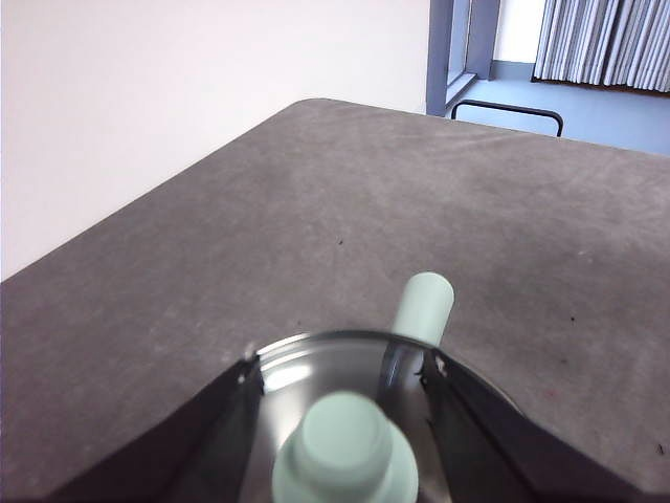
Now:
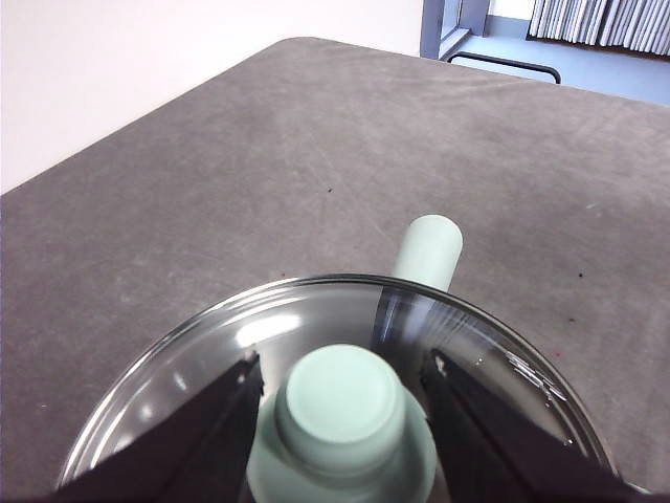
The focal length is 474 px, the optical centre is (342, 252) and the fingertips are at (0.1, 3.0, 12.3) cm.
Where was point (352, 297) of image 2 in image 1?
[359, 348]
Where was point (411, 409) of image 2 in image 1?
[400, 444]
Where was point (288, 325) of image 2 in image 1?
[304, 374]
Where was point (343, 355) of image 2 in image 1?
[347, 403]
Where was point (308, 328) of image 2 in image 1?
[321, 376]
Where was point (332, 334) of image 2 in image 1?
[341, 383]
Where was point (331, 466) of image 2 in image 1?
[338, 488]
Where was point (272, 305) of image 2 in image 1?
[290, 358]
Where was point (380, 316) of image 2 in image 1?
[386, 365]
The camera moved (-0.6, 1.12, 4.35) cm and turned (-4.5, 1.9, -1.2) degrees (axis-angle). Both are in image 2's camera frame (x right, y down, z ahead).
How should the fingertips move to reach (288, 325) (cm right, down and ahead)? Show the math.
Match in image 1: (304, 374)
Lens distortion: small
Without the rotation = (304, 374) rotated by (4.5, -1.9, 1.2) degrees = (287, 334)
Parallax in y = 334 − 325 = 9 px, too small to triangulate
Depth ≈ 19.0 cm
Right of the camera = (x − centre x) × depth ÷ focal length = (288 − 342) × 19.0 ÷ 474 = -2.2 cm
Down from the camera = (y − centre y) × depth ÷ focal length = (325 − 252) × 19.0 ÷ 474 = 2.9 cm
From the fingertips = (right, down, depth) − fingertips = (-2.2, 2.9, 19.0) − (0.1, 3.0, 12.3) = (-2.3, -0.1, 6.7) cm
Between the fingers? no
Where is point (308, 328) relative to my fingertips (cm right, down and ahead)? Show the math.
Match in image 1: (321, 376)
Lens distortion: small
Without the rotation = (321, 376) rotated by (4.5, -1.9, 1.2) degrees = (304, 337)
Parallax in y = 337 − 328 = 9 px, too small to triangulate
Depth ≈ 19.1 cm
Right of the camera = (x − centre x) × depth ÷ focal length = (308 − 342) × 19.1 ÷ 474 = -1.4 cm
Down from the camera = (y − centre y) × depth ÷ focal length = (328 − 252) × 19.1 ÷ 474 = 3.1 cm
From the fingertips = (right, down, depth) − fingertips = (-1.4, 3.1, 19.1) − (0.1, 3.0, 12.3) = (-1.5, 0.1, 6.8) cm
Between the fingers? no
